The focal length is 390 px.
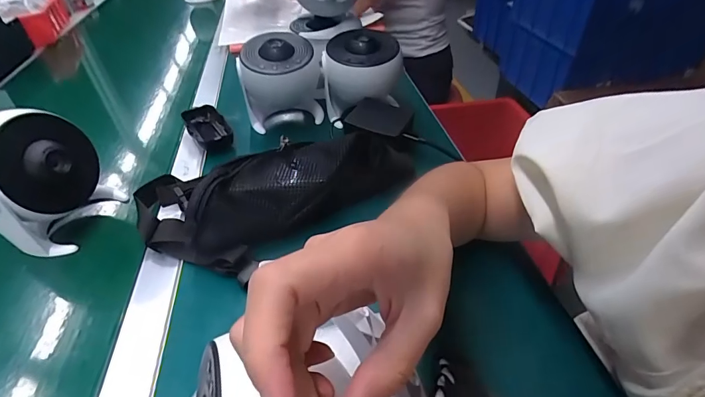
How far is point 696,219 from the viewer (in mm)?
192

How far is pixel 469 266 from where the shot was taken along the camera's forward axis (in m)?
0.391

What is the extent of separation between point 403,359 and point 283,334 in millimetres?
55

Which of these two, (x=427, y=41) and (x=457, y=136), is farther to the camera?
(x=427, y=41)

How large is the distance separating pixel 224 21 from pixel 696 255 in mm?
1043

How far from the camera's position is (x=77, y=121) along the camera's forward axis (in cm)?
125.6

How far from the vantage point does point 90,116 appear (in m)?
1.300

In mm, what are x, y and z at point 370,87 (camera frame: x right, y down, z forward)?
(27, -161, 563)

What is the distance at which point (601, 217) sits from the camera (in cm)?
23.9

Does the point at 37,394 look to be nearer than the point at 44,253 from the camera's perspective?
Yes

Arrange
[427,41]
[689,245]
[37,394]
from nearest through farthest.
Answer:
[689,245] < [37,394] < [427,41]

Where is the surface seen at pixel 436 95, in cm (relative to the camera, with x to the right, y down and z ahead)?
(30.8, -37.7, 141.7)

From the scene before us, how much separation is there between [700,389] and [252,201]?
1.187 ft

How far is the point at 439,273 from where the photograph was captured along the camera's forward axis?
0.164 m

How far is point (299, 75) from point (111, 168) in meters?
1.184

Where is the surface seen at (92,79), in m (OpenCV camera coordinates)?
(-0.859, -0.392, 1.275)

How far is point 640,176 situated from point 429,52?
3.290 ft

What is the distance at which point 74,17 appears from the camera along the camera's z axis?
3.777 ft

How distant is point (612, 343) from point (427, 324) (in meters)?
0.183

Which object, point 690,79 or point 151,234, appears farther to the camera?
point 690,79

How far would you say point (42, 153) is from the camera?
0.388 metres

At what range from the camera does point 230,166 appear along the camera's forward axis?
1.353 ft

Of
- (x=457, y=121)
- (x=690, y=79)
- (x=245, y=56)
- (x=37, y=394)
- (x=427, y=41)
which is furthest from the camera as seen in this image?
(x=690, y=79)
